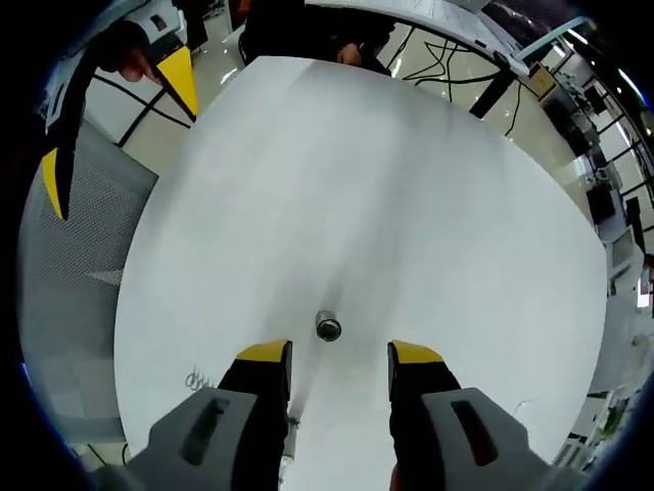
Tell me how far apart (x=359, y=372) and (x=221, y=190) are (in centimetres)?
22.2

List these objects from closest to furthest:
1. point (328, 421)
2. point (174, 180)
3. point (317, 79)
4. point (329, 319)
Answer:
point (329, 319) < point (328, 421) < point (174, 180) < point (317, 79)

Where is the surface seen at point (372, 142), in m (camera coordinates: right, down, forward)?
(0.042, -0.123, 0.223)

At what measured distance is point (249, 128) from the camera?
0.214 metres

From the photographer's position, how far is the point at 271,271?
0.184 m

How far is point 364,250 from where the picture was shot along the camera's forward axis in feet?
0.644

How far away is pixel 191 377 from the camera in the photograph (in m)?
0.152

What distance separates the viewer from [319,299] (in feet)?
0.602

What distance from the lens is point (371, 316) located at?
0.605ft

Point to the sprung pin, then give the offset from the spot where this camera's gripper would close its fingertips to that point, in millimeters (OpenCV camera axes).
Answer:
(328,328), offset (-8, -14, -2)

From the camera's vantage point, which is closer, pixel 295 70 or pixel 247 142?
pixel 247 142

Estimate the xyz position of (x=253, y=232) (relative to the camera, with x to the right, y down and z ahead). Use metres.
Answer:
(-0.075, -0.016, 0.189)

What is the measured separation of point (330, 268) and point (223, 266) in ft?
0.327

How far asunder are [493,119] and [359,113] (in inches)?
88.25

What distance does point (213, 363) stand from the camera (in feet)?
0.523

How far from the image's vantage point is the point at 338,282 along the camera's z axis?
0.188 meters

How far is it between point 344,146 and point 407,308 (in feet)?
0.588

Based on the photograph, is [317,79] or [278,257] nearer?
[278,257]
